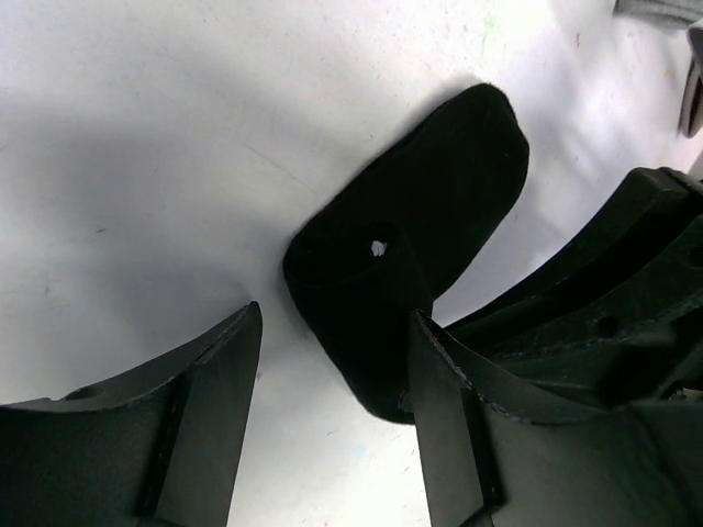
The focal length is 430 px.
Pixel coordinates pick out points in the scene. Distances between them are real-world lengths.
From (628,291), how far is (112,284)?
0.16 metres

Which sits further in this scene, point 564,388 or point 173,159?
point 564,388

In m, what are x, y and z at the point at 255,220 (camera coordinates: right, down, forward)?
(-0.031, -0.015, 0.140)

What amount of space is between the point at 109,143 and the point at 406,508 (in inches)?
11.31

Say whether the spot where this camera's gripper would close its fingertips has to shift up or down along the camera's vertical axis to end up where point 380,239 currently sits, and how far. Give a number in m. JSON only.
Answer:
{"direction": "up", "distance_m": 0.028}

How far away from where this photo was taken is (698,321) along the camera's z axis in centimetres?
12.7

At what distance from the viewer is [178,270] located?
0.433 feet

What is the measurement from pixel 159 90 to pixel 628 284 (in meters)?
0.15

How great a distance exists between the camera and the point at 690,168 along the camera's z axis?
347 mm

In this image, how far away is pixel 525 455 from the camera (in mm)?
52

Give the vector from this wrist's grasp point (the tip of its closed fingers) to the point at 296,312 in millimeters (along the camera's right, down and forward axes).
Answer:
(-15, 0, 16)

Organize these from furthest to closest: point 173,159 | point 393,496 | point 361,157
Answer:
point 393,496 → point 361,157 → point 173,159

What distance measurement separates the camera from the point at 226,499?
0.11 m

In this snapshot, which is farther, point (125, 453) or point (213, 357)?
point (213, 357)

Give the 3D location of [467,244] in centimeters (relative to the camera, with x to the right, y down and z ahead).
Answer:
(5.4, -1.0, 19.9)

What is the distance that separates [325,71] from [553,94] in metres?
0.13

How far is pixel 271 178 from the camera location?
0.451 feet

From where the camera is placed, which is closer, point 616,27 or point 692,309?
point 692,309

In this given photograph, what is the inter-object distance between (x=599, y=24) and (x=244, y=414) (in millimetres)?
232

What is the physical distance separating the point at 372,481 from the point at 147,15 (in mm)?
246

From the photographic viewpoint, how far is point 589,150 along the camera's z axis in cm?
24.4

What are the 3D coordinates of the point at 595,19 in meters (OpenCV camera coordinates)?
(0.116, -0.117, 0.200)

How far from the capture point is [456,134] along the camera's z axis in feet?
0.56

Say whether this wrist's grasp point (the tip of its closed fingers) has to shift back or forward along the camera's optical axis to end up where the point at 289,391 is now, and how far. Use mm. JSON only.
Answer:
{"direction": "forward", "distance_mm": 31}

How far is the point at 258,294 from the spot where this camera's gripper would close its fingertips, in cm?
2.8

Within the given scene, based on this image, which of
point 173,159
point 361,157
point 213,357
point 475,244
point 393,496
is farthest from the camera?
point 393,496

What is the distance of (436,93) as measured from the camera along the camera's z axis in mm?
163
